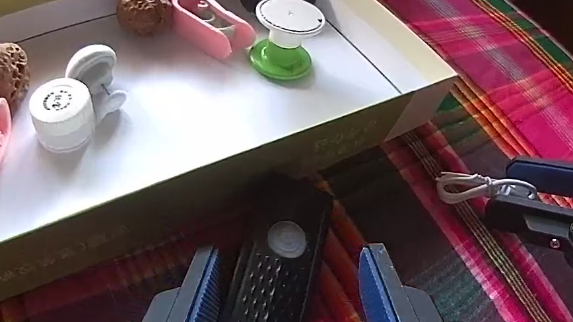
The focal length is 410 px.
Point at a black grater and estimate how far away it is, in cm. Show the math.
Position in the image: (273, 289)
Opposite edges: (237, 262), (315, 282)
Span in pixels = sqrt((315 - 237)**2 + (282 - 262)**2) = 81 px
Physical span ~ 2.5 cm
Distance = focal length * physical span / span in pixels = 410 * 2.5 / 81 = 12.7 cm
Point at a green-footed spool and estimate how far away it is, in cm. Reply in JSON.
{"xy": [286, 33], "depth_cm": 18.1}
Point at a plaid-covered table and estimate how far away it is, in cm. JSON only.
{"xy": [520, 74], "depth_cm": 27.4}
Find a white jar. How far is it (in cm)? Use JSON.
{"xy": [63, 123], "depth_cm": 14.0}
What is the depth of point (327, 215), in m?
0.141
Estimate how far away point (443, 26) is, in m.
0.288
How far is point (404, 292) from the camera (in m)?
0.093
